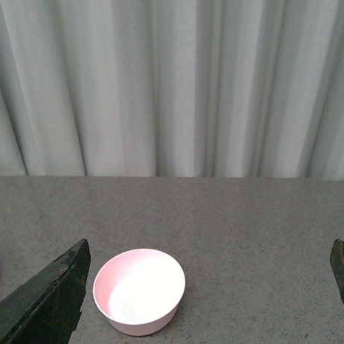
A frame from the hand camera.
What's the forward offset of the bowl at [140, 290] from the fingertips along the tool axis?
around 8.7 inches
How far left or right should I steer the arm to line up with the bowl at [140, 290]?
left 2.7 inches
